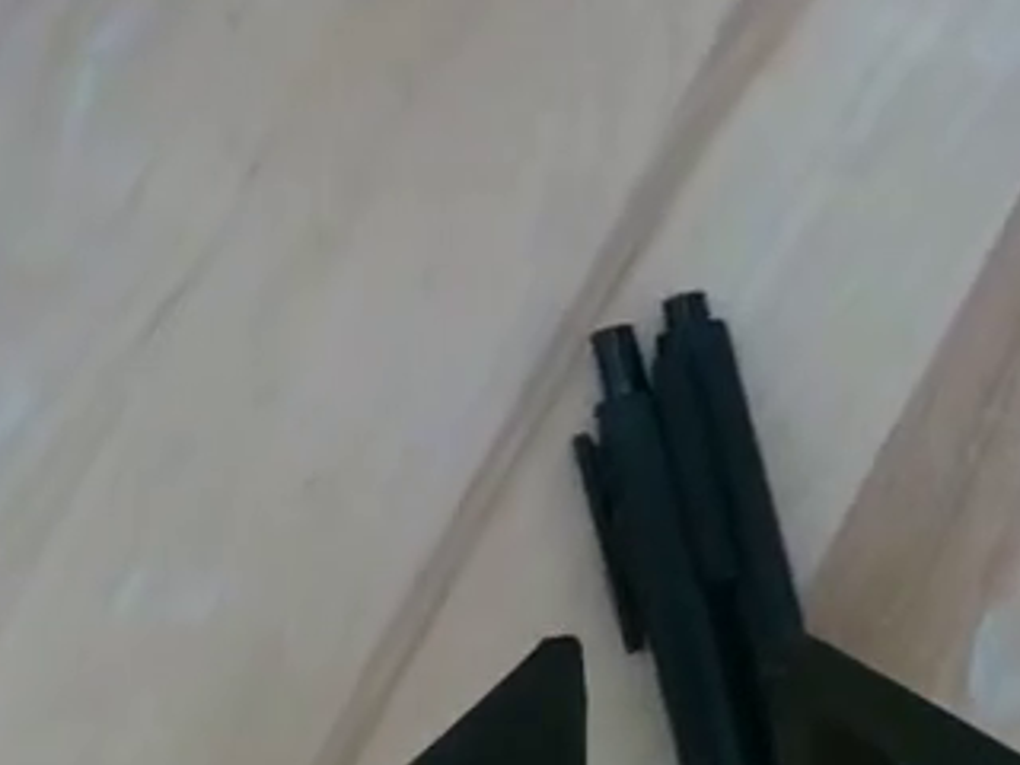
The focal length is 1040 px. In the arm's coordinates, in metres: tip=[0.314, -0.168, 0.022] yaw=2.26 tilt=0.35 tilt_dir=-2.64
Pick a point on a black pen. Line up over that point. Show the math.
Black pen: pixel (670, 463)
Spot straight below the gripper: (645, 642)
Offset right in the picture ≈ 0.004 m
Offset up in the picture ≈ 0.022 m
Picture right, in the arm's axes = (cos(yaw), sin(yaw)) = (cos(2.26), sin(2.26)) = (-0.636, 0.772)
Picture up, in the arm's axes = (-sin(yaw), cos(yaw)) = (-0.772, -0.636)
Move = offset right × picture right + offset up × picture up = 0.004 × (-0.636, 0.772) + 0.022 × (-0.772, -0.636) = (-0.020, -0.011) m
New position = tip + move = (0.314, -0.168) + (-0.020, -0.011) = (0.294, -0.179) m
Length of the move = √((-0.020)² + (-0.011)²) = 0.023 m
Lined up to begin with (within 0.02 m)? 0.023 ≥ 0.02, so no
